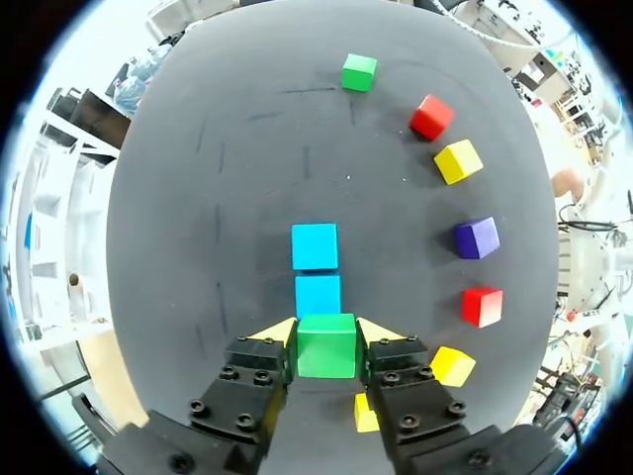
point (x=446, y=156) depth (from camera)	15 centimeters.
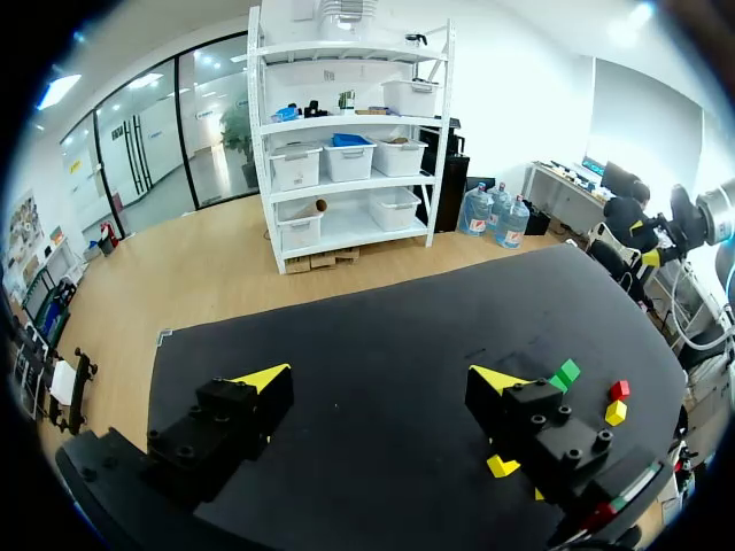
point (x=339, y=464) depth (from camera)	22 centimeters.
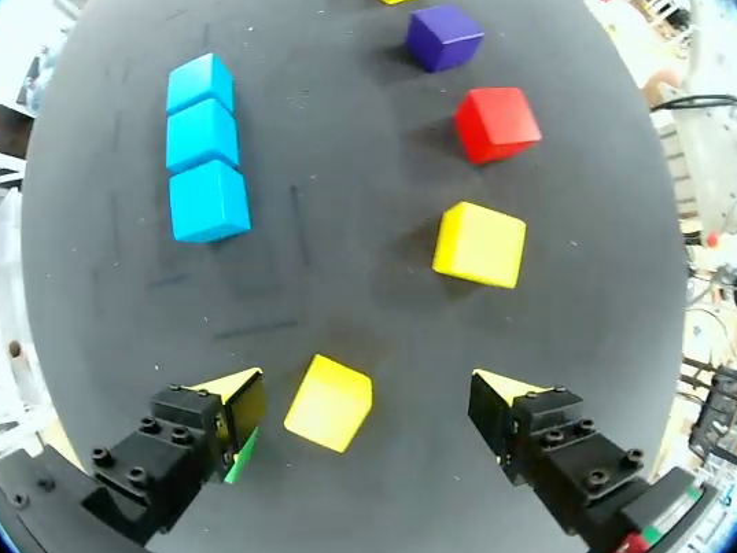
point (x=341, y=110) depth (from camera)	14 centimeters.
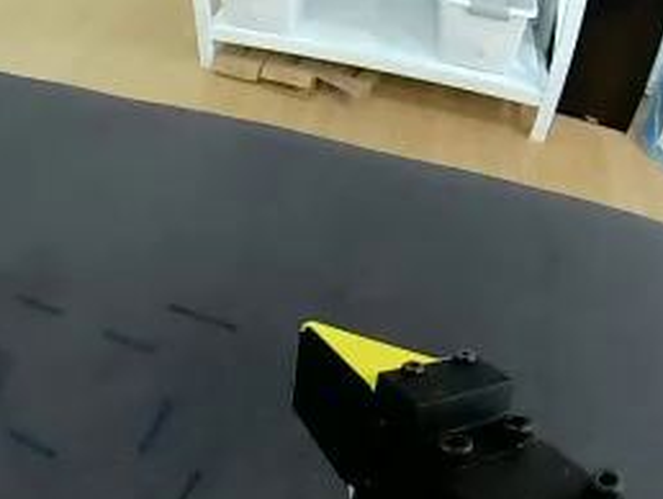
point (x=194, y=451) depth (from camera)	28 centimeters.
